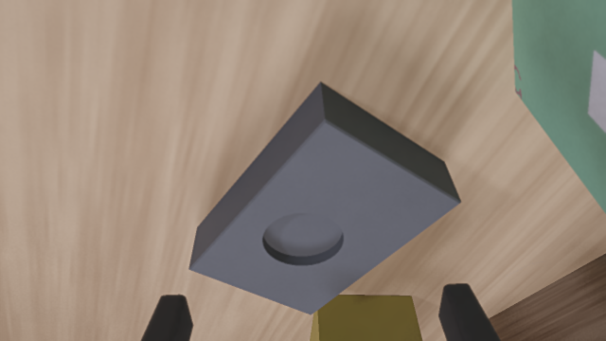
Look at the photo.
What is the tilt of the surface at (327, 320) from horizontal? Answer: 90°
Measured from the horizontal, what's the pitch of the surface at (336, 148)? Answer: 0°
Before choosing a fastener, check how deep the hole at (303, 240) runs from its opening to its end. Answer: 0.4 cm
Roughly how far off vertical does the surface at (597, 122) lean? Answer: 0°
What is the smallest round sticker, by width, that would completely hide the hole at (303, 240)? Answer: 2.5 cm
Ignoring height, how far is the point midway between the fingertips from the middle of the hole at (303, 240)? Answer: 0.9 cm
